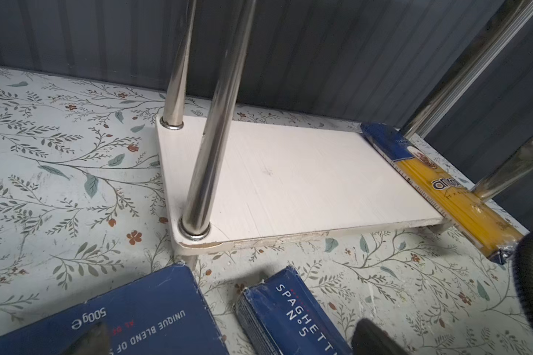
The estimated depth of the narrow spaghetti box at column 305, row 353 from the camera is 0.20 m.
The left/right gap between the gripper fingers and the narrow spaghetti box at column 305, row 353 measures 0.06 m right.
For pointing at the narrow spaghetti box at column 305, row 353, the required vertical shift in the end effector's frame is down.
